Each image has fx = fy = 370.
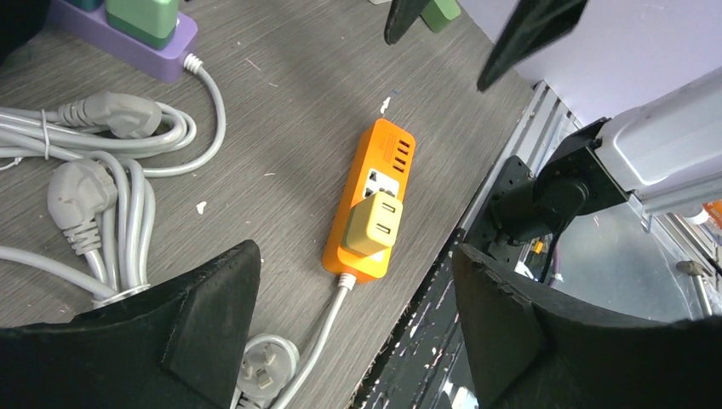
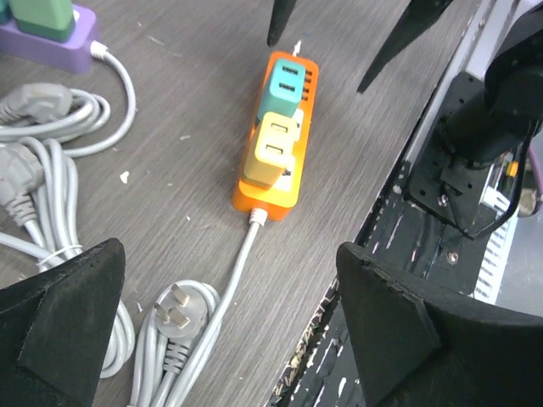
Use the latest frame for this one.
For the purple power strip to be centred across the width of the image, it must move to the right.
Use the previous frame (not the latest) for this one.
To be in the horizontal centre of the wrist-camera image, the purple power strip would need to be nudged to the right.
